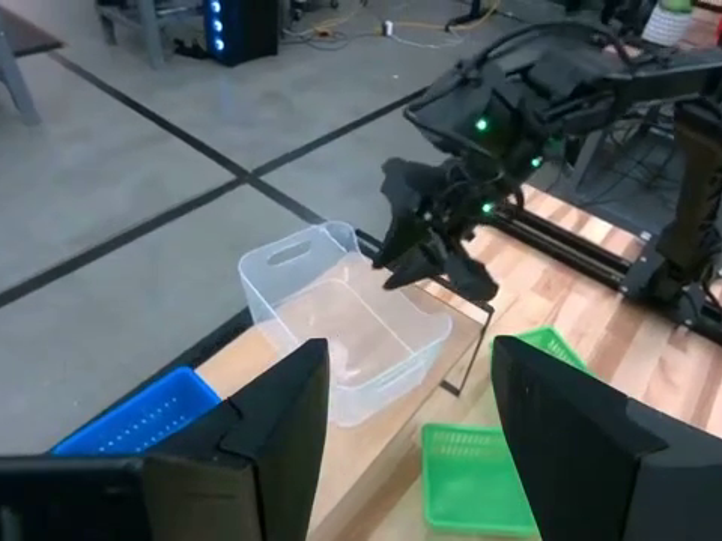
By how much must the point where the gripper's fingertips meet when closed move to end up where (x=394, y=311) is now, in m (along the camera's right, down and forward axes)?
(0.029, 0.029, 0.465)

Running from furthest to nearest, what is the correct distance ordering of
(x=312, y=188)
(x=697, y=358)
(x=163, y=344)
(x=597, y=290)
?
1. (x=312, y=188)
2. (x=163, y=344)
3. (x=597, y=290)
4. (x=697, y=358)

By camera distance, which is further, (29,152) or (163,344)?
(29,152)

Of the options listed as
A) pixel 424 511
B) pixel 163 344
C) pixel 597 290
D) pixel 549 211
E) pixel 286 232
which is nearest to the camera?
pixel 424 511

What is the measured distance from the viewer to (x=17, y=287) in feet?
5.986

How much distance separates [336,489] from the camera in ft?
1.368

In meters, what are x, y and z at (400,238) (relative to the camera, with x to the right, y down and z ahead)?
(0.040, -0.032, 0.486)

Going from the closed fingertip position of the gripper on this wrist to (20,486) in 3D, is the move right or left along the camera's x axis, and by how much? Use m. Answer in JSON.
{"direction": "left", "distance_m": 0.037}

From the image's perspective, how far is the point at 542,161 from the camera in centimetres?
41.8

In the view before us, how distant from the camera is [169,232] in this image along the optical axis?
2.127m

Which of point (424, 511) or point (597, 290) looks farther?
point (597, 290)

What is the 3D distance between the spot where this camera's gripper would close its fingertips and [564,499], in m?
0.043

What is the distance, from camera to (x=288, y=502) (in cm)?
7.3

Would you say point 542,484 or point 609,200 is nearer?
point 542,484

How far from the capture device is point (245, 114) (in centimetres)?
298.0

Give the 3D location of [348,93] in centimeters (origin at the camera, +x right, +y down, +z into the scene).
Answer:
(-8.7, -120.5, 333.1)

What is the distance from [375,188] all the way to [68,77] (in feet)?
7.184

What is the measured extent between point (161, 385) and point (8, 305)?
1.765 meters

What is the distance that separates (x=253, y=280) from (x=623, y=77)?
38.6cm

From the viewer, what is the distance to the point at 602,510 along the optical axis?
0.213 ft

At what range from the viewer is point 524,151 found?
41.1cm

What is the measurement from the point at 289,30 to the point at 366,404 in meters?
4.242

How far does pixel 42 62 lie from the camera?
10.616 ft

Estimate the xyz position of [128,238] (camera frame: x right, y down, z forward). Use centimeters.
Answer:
(-99.0, -13.8, 207.9)

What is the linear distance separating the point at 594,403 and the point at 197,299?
191.2 centimetres

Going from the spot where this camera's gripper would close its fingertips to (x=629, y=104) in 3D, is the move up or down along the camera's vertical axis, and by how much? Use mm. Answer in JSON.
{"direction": "up", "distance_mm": 164}

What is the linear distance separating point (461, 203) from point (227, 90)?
3.124m
